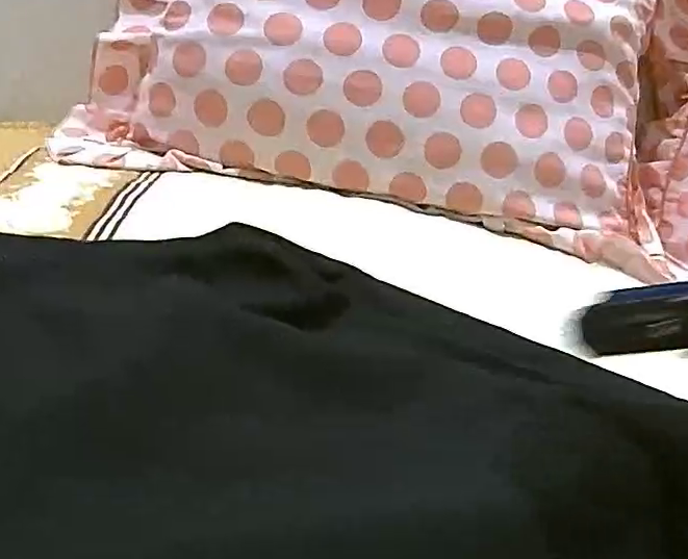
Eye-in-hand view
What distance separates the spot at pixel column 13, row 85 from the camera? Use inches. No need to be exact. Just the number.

23

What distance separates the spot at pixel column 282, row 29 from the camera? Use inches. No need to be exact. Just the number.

18

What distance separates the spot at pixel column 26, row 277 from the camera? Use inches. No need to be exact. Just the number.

9

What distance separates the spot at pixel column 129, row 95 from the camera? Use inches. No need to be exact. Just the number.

20

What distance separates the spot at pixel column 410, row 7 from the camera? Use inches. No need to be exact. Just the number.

18

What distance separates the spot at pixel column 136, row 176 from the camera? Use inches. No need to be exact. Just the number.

18

